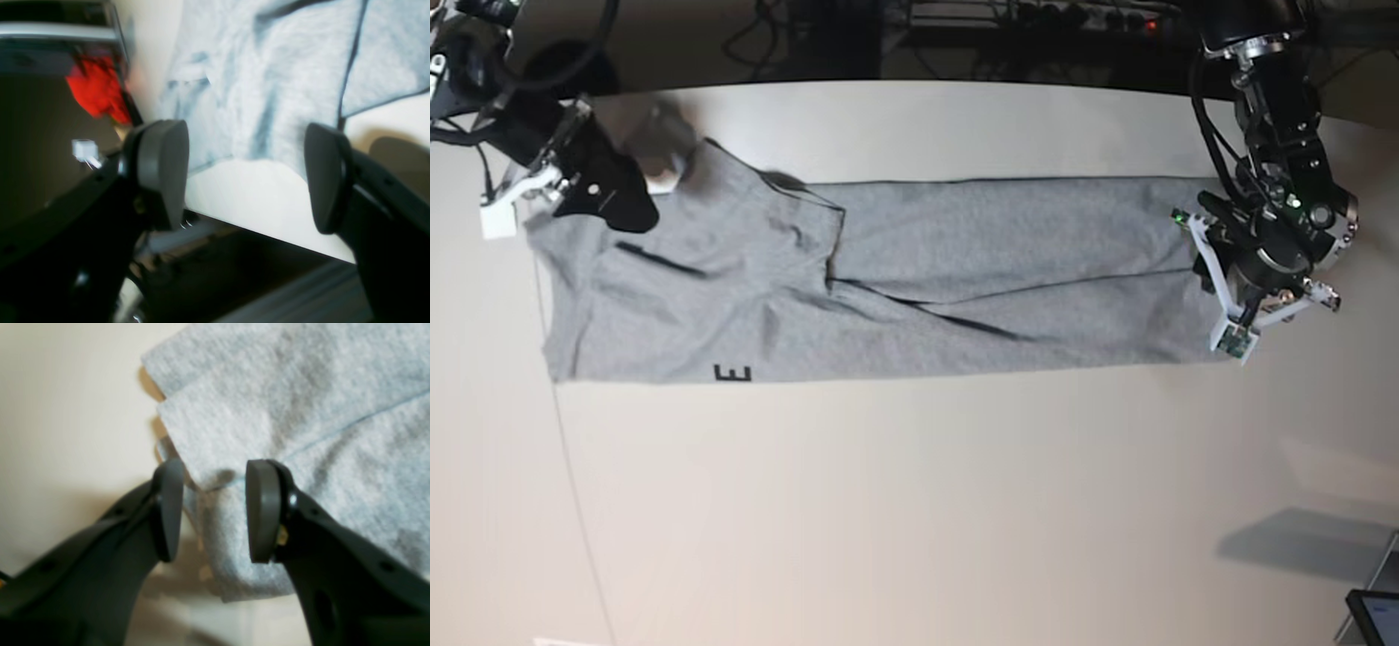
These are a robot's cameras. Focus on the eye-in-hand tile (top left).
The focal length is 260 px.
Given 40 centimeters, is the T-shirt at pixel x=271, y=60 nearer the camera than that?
yes

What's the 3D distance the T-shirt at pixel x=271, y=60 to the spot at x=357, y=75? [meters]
Estimated: 0.07 meters.

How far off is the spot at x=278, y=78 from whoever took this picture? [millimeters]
Depth: 181 millimeters.

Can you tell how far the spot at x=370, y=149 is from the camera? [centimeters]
About 13 centimeters.

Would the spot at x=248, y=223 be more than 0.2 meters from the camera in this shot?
yes

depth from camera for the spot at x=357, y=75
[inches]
5 inches from the camera.

